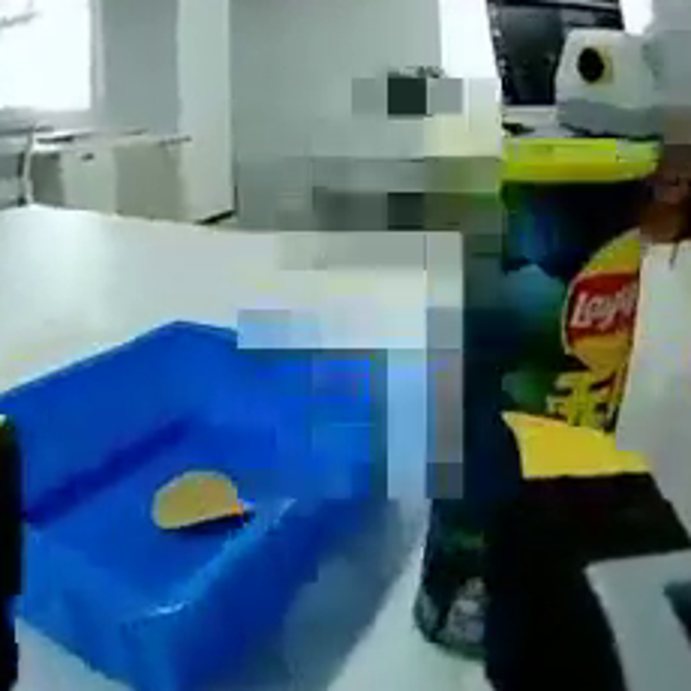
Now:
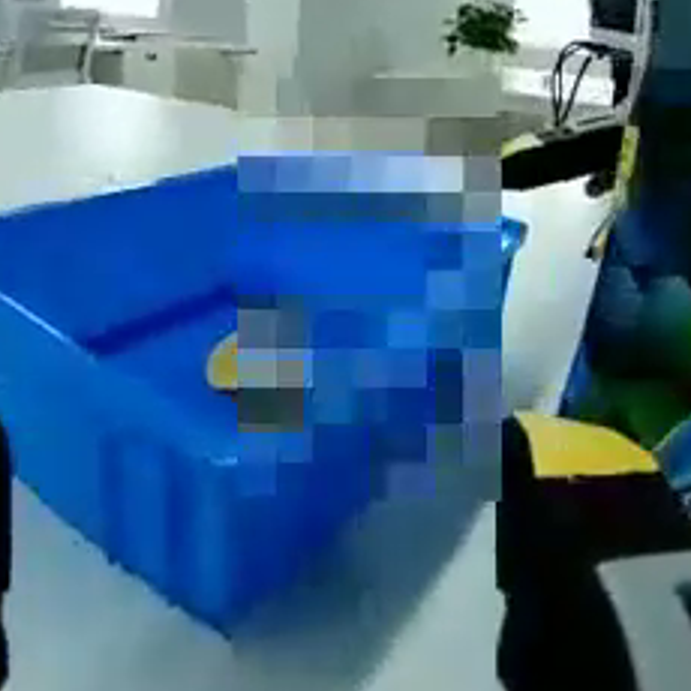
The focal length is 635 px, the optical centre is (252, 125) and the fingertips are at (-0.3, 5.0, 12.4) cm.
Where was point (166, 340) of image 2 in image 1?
[119, 488]
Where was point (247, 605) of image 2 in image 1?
out of view
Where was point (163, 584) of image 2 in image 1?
[121, 683]
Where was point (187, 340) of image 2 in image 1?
[137, 486]
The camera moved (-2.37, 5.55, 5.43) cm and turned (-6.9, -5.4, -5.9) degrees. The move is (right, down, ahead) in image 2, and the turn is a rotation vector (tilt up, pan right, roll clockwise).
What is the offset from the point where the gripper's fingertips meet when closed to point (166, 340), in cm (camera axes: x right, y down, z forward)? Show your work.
Same point in image 1: (119, 488)
Lens distortion: too large to triangulate
Depth ≈ 29.2 cm
Right of the camera ≈ -4.1 cm
Down from the camera ≈ 10.4 cm
Offset = (right, down, depth) - fingertips = (-4.1, 10.4, 29.2) - (-0.3, 5.0, 12.4) = (-3.8, 5.4, 16.8) cm
Between the fingers? no
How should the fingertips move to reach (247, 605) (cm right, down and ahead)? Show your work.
Same point in image 1: out of view, so can't triangulate
Depth ≈ 13.4 cm
Right of the camera ≈ -0.1 cm
Down from the camera ≈ 12.9 cm
Offset = (right, down, depth) - fingertips = (-0.1, 12.9, 13.4) - (-0.3, 5.0, 12.4) = (0.2, 7.9, 1.0) cm
Between the fingers? no
